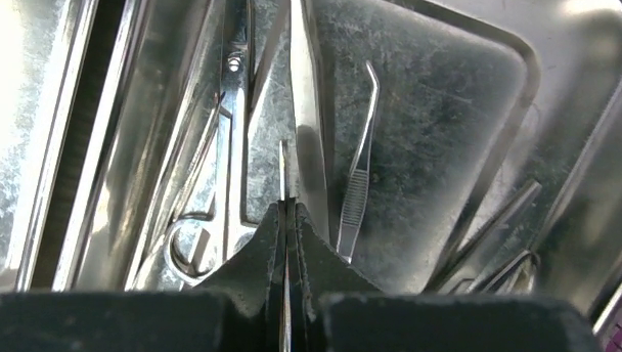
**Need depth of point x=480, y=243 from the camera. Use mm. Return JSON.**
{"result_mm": 170}

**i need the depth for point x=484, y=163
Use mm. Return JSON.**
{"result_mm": 164}

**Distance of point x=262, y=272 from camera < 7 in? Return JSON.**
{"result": true}

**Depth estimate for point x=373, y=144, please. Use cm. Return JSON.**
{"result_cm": 16.5}

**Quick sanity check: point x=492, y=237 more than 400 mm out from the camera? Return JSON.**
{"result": false}

